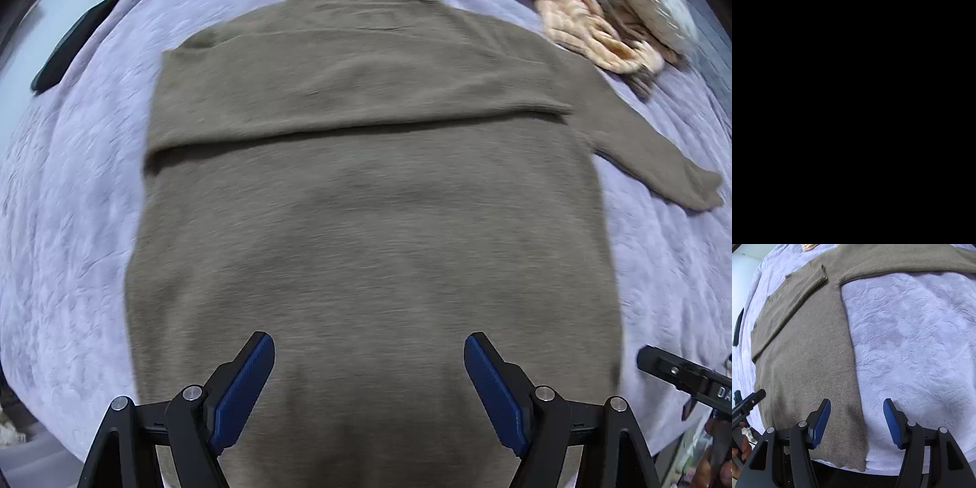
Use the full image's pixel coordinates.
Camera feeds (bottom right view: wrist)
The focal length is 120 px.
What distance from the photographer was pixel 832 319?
16.5 centimetres

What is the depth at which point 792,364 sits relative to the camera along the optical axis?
0.668 ft

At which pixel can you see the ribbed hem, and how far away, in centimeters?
(852, 463), 14.3 centimeters

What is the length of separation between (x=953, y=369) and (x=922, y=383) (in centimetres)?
4.4

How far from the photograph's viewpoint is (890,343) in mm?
131

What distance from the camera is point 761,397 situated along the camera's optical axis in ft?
0.554

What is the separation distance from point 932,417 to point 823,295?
249 mm

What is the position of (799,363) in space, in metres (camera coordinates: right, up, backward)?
(-0.099, 0.006, -0.194)

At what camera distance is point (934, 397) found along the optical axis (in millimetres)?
106

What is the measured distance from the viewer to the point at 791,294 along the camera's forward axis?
22.8 centimetres

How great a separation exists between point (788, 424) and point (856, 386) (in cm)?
19.2

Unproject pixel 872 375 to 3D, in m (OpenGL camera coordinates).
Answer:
(0.022, -0.011, -0.138)

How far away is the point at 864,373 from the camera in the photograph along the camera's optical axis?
0.143 metres

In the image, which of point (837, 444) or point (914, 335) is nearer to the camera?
point (914, 335)

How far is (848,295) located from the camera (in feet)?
0.522

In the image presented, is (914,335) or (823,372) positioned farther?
(823,372)

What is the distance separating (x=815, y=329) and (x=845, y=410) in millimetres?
136

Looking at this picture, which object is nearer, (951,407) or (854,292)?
(951,407)
